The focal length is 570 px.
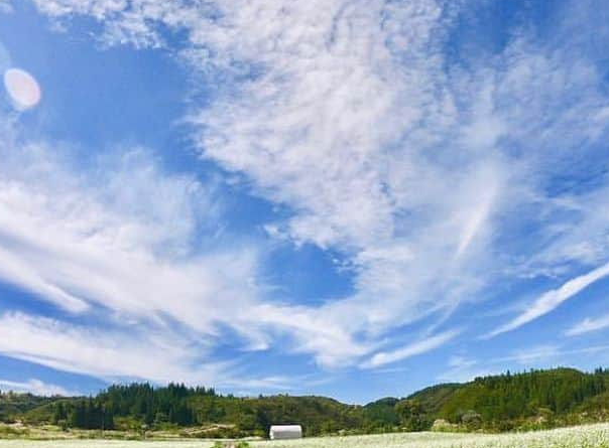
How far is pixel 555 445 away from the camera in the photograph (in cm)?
2303

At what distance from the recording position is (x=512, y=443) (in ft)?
94.9

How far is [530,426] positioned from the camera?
7069 centimetres

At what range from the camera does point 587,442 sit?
2178 cm
